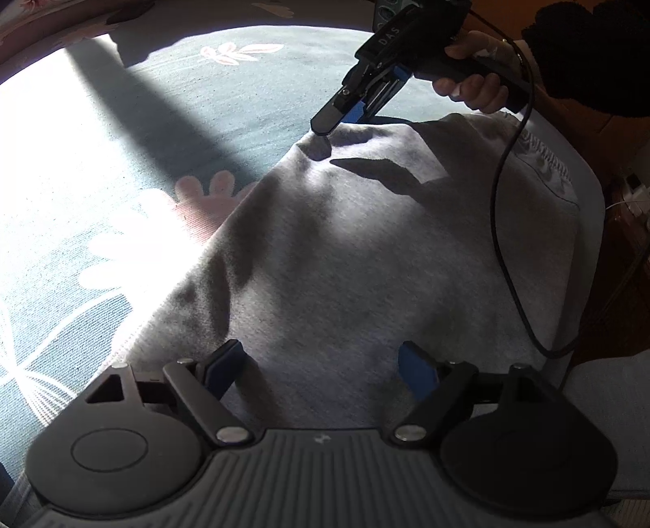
<question>Is the teal floral bedspread at (227, 93) further back in the scene than the spot at pixel (110, 326)? (yes/no)
Write "null" for anything that's not in the picture.</question>
<answer>Yes.</answer>
<question>Report the depth value at the pink flower motif at (203, 211). Give it in centimeters. Write "null" for anything that's not in the picture.</question>
<answer>Close to 20.6 cm.</answer>
